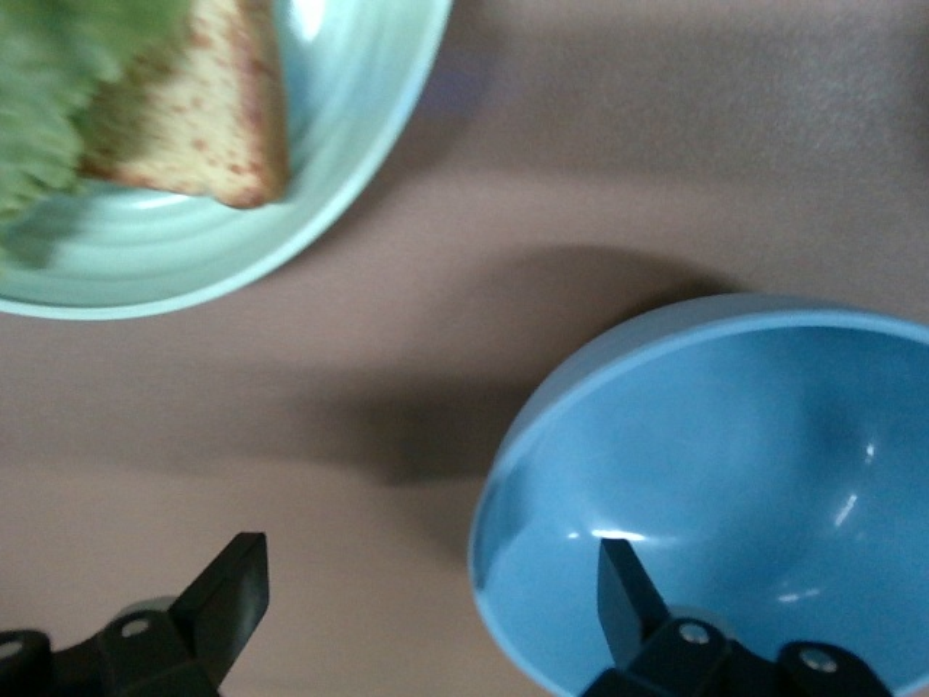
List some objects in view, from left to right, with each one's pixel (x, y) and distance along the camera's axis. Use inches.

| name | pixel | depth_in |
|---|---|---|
| green lettuce leaf | [55, 55] | 4.1 |
| bread slice | [202, 111] | 4.7 |
| light green plate | [356, 71] | 5.1 |
| blue bowl | [762, 459] | 7.0 |

